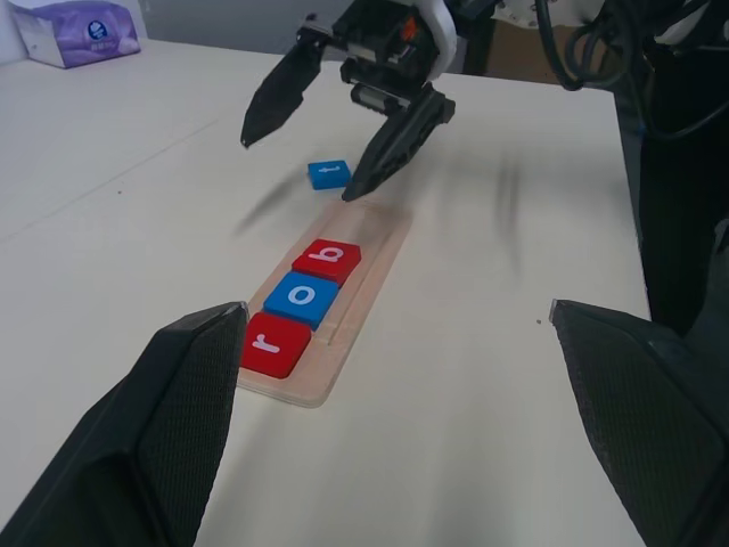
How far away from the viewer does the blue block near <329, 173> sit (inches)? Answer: Maybe 13.7in.
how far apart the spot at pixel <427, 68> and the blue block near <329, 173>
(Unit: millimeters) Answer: 124mm or so.
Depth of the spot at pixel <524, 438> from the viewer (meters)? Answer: Maybe 0.182m.
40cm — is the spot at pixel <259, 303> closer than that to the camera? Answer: Yes.
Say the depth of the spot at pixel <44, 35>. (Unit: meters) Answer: It's roughly 0.597m from the lens.
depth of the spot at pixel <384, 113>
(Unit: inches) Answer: That's 10.3in.
